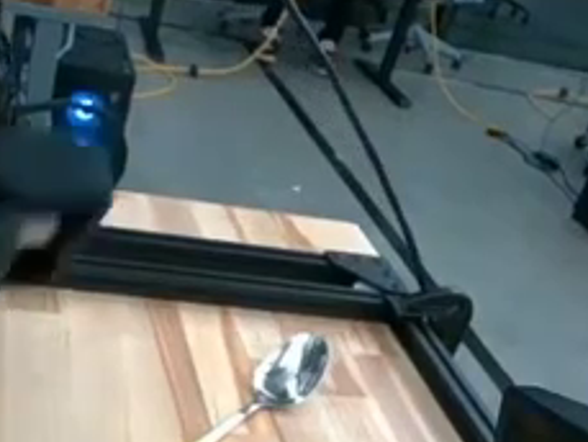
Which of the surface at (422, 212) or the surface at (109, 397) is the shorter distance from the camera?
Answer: surface at (109, 397)
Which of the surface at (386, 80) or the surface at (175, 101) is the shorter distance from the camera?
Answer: surface at (175, 101)
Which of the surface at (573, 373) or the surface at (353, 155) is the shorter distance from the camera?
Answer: surface at (573, 373)
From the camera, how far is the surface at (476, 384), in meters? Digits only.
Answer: 0.65
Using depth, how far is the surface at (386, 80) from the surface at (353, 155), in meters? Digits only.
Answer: 1.36
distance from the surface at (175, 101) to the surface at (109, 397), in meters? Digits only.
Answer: 3.45
